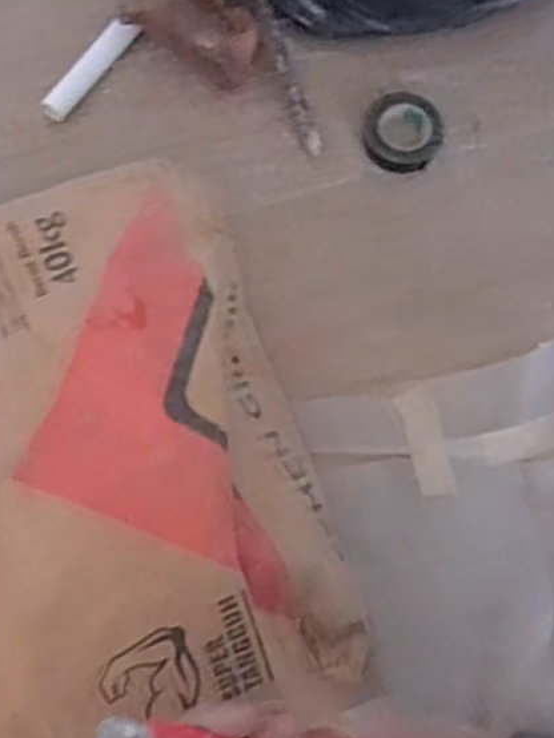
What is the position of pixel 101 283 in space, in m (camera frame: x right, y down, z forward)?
(-0.099, -0.048, 0.485)

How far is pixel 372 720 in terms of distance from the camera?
1.178 feet

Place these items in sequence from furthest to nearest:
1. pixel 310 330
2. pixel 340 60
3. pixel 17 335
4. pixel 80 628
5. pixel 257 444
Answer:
pixel 340 60, pixel 310 330, pixel 257 444, pixel 17 335, pixel 80 628

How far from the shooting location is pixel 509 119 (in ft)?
2.192

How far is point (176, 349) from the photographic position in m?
0.475

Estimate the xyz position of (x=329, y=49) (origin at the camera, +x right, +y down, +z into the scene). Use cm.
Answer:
(4.1, -25.0, 67.8)

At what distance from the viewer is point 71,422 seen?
450mm

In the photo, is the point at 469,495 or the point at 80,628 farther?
the point at 469,495

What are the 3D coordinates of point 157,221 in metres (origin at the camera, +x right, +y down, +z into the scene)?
(-0.070, -0.087, 0.505)

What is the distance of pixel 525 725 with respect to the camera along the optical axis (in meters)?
0.541

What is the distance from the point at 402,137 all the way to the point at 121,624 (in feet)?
1.319

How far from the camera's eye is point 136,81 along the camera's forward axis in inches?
26.09

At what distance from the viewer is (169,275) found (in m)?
0.493

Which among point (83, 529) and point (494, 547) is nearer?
point (83, 529)

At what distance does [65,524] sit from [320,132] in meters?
0.366

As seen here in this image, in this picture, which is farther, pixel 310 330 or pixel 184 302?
pixel 310 330

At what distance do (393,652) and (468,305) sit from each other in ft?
0.791

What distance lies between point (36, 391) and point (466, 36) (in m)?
0.448

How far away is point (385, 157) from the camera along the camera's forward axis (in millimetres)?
649

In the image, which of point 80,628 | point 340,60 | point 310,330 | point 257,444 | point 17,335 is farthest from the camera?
point 340,60

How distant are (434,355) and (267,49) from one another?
0.262 m

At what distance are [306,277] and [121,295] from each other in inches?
7.06

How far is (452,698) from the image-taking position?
0.545 metres
